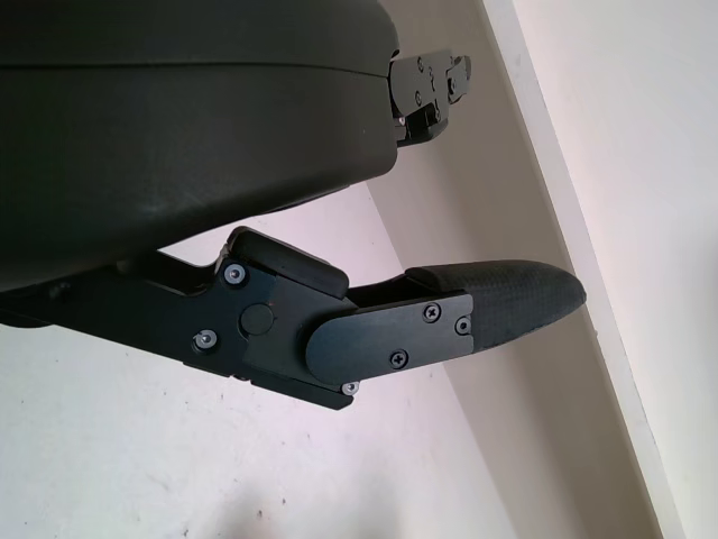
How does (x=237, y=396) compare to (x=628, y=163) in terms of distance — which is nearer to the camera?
(x=237, y=396)

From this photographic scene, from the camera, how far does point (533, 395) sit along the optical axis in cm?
57.5

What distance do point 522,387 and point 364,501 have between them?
336mm

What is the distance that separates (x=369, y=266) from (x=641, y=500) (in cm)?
53.6

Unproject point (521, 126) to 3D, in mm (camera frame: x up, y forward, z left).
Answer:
(138, 435, -162)

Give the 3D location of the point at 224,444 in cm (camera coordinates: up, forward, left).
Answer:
(-9.2, 22.4, 6.8)

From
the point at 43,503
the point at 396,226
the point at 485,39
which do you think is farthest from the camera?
the point at 396,226

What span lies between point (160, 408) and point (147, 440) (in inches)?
0.59

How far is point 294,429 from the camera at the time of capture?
0.273 metres

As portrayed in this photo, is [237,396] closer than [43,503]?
No

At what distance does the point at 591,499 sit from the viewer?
24.85 inches

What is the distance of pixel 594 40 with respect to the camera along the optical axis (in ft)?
1.380

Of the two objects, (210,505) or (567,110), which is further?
(567,110)

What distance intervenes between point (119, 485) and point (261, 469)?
0.272 feet

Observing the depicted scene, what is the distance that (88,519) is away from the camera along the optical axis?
160 millimetres

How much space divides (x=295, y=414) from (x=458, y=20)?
0.385 metres

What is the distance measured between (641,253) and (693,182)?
0.088 meters

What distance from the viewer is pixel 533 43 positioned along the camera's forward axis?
419 mm

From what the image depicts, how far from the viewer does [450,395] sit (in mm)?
521

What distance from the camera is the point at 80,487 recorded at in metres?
0.161

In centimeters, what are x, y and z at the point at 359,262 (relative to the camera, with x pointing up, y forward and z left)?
(0.3, 43.3, -0.1)

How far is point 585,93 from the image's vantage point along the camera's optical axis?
1.430ft

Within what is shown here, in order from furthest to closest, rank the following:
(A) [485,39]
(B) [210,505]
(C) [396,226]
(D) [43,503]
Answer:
(C) [396,226] > (A) [485,39] > (B) [210,505] > (D) [43,503]
